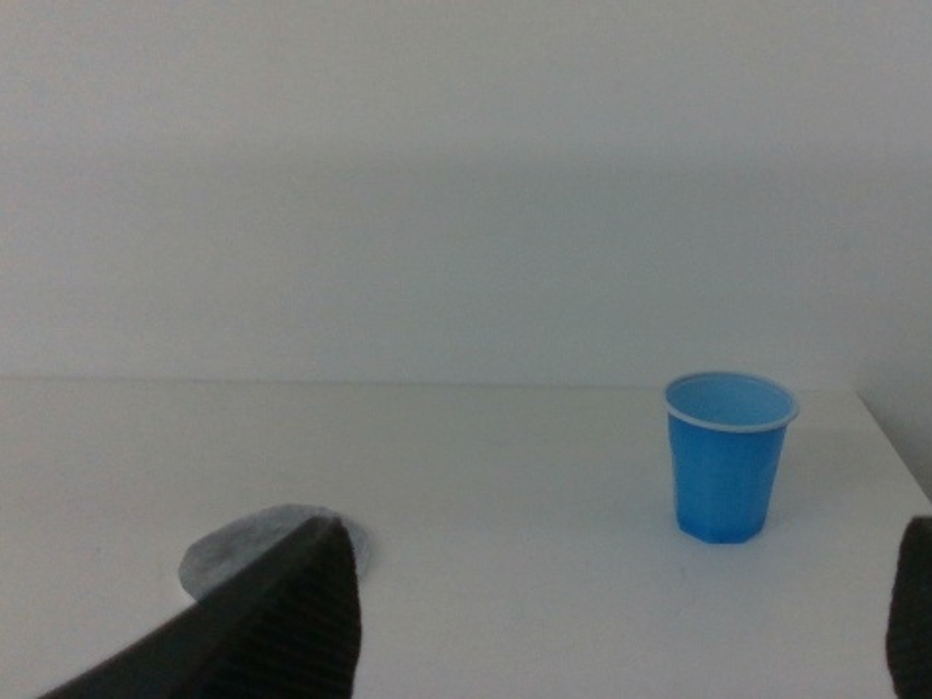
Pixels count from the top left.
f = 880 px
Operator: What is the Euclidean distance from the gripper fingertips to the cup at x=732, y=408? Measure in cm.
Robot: 38.4
